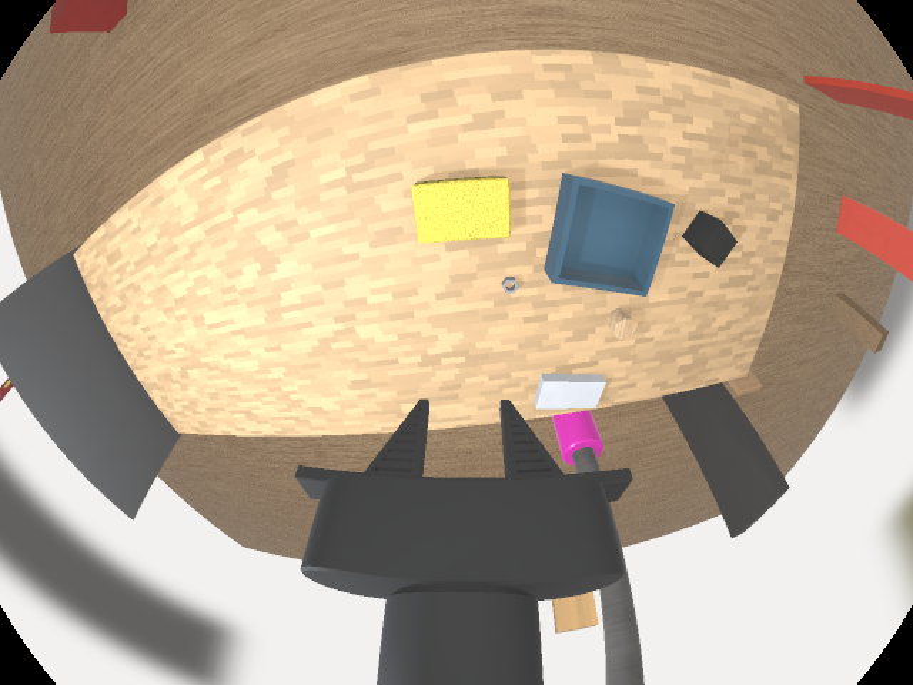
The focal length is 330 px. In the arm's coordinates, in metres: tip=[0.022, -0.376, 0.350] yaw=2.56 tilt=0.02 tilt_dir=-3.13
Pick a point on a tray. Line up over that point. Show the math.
Tray: pixel (607, 236)
Going straight down, the gripper lands at: (462, 237)
Offset right in the image ≈ 0.188 m
Offset up in the image ≈ 0.003 m
Image right, in the arm's axes = (cos(yaw), sin(yaw)) = (cos(2.56), sin(2.56)) = (-0.836, 0.549)
Image up, in the arm's axes = (-sin(yaw), cos(yaw)) = (-0.549, -0.836)
Move = offset right × image right + offset up × image up = 0.188 × (-0.836, 0.549) + 0.003 × (-0.549, -0.836) = (-0.159, 0.101) m
Goal = tip + move = (0.022, -0.376) + (-0.159, 0.101) = (-0.137, -0.275) m
Distance to move = √((-0.159)² + 0.101²) = 0.188 m
Lined up before moving (within 0.02 m)? 0.188 ≥ 0.02, so no
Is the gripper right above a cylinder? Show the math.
Cylinder: pixel (621, 323)
Going straight down, the gripper lands at: (462, 237)
Offset right in the image ≈ 0.224 m
Offset up in the image ≈ -0.113 m
Image right, in the arm's axes = (cos(yaw), sin(yaw)) = (cos(2.56), sin(2.56)) = (-0.836, 0.549)
Image up, in the arm's axes = (-sin(yaw), cos(yaw)) = (-0.549, -0.836)
Move = offset right × image right + offset up × image up = 0.224 × (-0.836, 0.549) + (-0.113) × (-0.549, -0.836) = (-0.125, 0.217) m
Goal = tip + move = (0.022, -0.376) + (-0.125, 0.217) = (-0.103, -0.159) m
Distance to move = √((-0.125)² + 0.217²) = 0.250 m
Lined up (within 0.02 m)? 0.250 ≥ 0.02, so no
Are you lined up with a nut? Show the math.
Nut: pixel (509, 288)
Going straight down, the gripper lands at: (462, 237)
Offset right in the image ≈ 0.062 m
Offset up in the image ≈ -0.076 m
Image right, in the arm's axes = (cos(yaw), sin(yaw)) = (cos(2.56), sin(2.56)) = (-0.836, 0.549)
Image up, in the arm's axes = (-sin(yaw), cos(yaw)) = (-0.549, -0.836)
Move = offset right × image right + offset up × image up = 0.062 × (-0.836, 0.549) + (-0.076) × (-0.549, -0.836) = (-0.010, 0.098) m
Goal = tip + move = (0.022, -0.376) + (-0.010, 0.098) = (0.012, -0.278) m
Distance to move = √((-0.010)² + 0.098²) = 0.099 m
Lined up (within 0.02 m)? 0.099 ≥ 0.02, so no
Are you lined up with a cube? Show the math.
Cube: pixel (709, 239)
Going straight down, the gripper lands at: (462, 237)
Offset right in the image ≈ 0.323 m
Offset up in the image ≈ 0.031 m
Image right, in the arm's axes = (cos(yaw), sin(yaw)) = (cos(2.56), sin(2.56)) = (-0.836, 0.549)
Image up, in the arm's axes = (-sin(yaw), cos(yaw)) = (-0.549, -0.836)
Move = offset right × image right + offset up × image up = 0.323 × (-0.836, 0.549) + 0.031 × (-0.549, -0.836) = (-0.287, 0.151) m
Goal = tip + move = (0.022, -0.376) + (-0.287, 0.151) = (-0.265, -0.225) m
Distance to move = √((-0.287)² + 0.151²) = 0.324 m
Lined up (within 0.02 m)? 0.324 ≥ 0.02, so no
